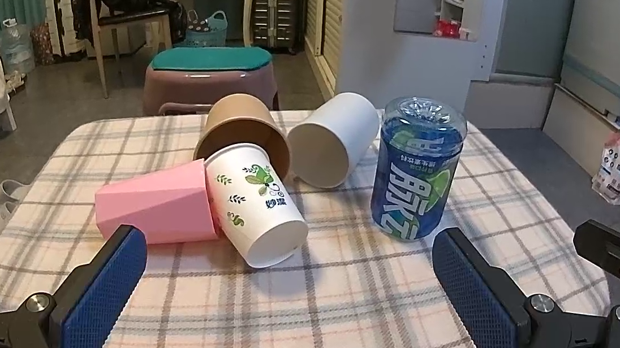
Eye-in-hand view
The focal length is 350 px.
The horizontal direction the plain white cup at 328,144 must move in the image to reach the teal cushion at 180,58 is left.
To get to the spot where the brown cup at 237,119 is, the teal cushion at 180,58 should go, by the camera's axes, 236 millimeters to the right, 177 millimeters down and 569 millimeters back.
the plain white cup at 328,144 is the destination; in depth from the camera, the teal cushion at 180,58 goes closer
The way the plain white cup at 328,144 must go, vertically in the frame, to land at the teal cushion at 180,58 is up.
